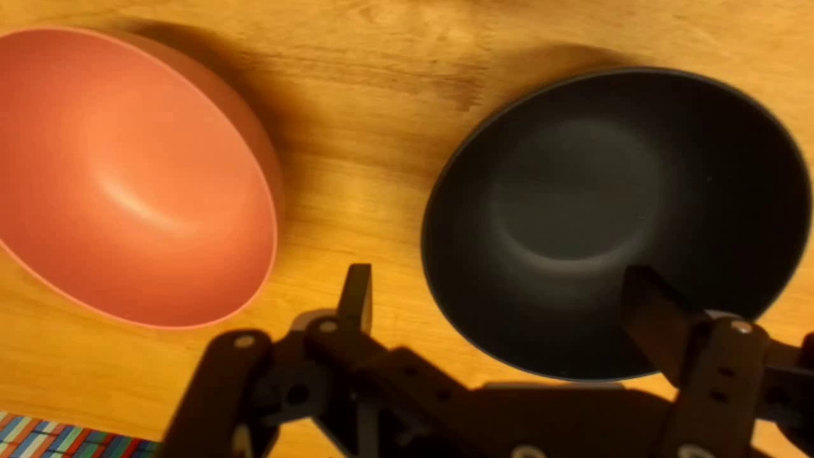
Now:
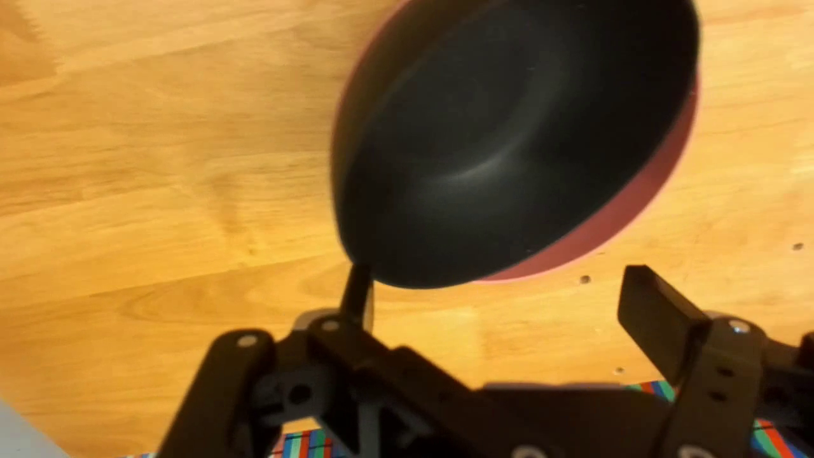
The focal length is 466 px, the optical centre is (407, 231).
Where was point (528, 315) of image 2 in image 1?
hidden
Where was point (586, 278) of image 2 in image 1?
hidden
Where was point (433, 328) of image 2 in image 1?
[145, 352]
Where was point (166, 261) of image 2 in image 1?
out of view
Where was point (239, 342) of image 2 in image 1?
on the gripper
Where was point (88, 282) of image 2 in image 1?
out of view
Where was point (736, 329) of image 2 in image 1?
on the gripper
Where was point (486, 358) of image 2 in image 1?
hidden
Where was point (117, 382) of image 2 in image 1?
out of view
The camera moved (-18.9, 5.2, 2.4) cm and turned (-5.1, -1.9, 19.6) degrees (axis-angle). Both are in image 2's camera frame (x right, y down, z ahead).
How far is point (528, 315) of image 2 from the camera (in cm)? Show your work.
In image 1: hidden, so can't triangulate
Estimated depth ≈ 38.8 cm
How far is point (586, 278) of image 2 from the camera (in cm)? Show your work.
In image 1: hidden, so can't triangulate
Estimated depth ≈ 36.6 cm
